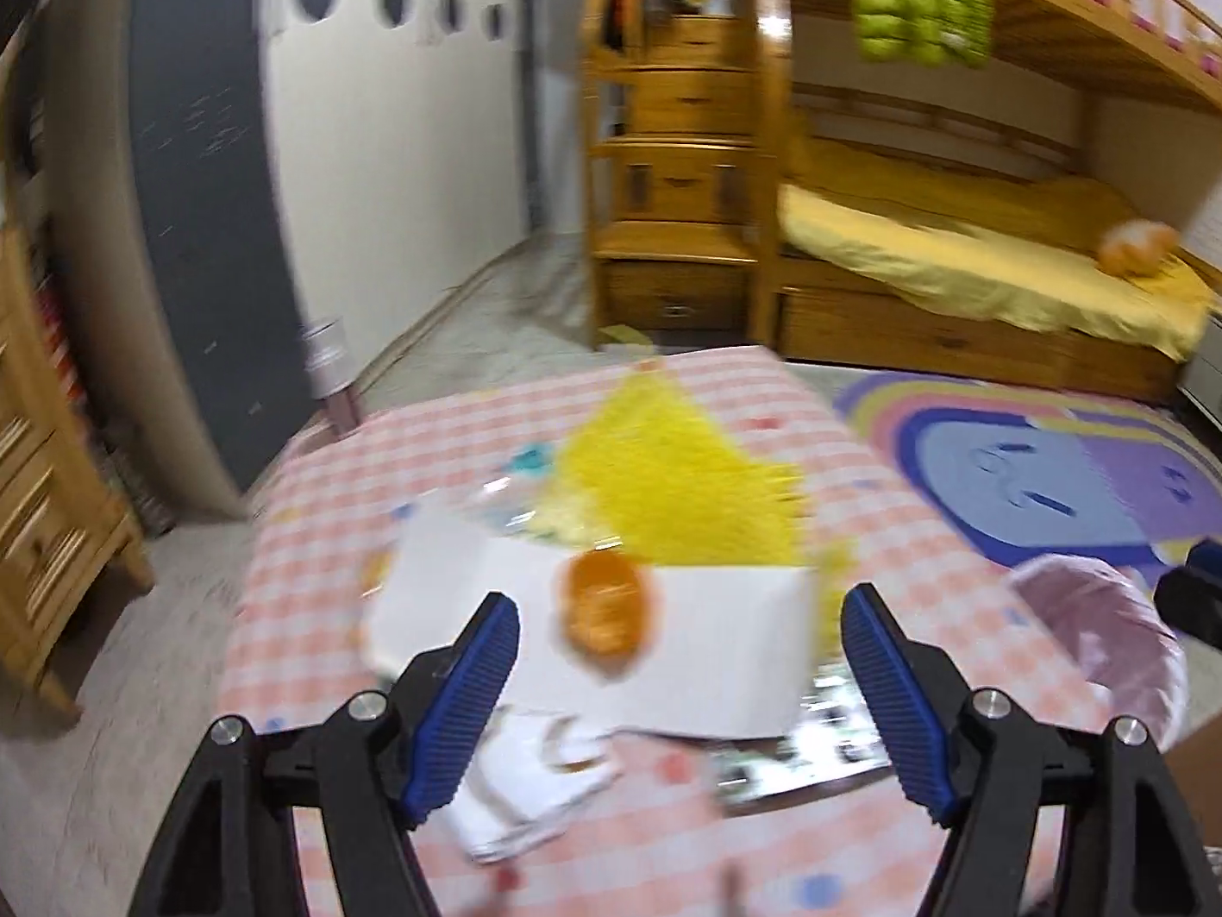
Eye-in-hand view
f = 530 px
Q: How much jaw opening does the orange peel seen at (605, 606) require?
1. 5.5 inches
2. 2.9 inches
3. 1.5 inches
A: 3
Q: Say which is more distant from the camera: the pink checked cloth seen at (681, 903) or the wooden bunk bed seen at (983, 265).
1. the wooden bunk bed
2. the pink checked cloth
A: 1
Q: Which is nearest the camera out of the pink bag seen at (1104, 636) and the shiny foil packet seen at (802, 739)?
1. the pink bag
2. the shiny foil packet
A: 2
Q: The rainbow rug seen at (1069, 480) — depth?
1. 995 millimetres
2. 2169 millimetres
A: 1
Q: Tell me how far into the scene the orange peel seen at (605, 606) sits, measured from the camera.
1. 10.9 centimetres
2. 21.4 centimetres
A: 2
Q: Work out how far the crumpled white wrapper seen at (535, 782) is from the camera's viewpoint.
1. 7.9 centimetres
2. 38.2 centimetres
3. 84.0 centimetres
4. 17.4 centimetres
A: 4
